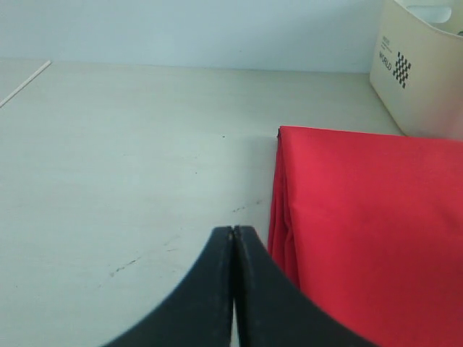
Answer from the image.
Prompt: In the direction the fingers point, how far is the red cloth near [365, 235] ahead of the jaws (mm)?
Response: Along the gripper's pointing direction, the red cloth near [365, 235] lies ahead of the fingertips by 177 millimeters.

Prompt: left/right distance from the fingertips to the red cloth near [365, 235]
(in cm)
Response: The lateral move that lines the hand up with the red cloth near [365, 235] is 12 centimeters to the right.

